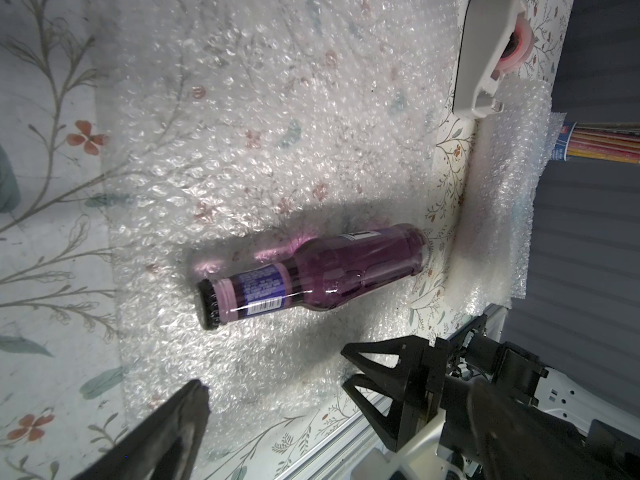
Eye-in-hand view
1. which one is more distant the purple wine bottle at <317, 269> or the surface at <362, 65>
The surface at <362, 65>.
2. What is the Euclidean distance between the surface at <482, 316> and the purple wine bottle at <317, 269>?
57.1 centimeters.
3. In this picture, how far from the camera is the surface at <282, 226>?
21.0 centimeters.
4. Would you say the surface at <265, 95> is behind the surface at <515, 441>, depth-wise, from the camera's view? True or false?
True.
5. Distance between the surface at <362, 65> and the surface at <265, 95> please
9.6 centimeters.
